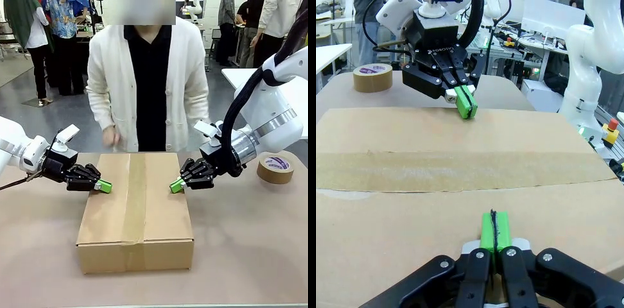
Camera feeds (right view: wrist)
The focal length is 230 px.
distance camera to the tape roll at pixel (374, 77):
20.8 in.
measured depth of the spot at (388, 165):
7.3 in.
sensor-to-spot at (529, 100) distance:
75.8 in.
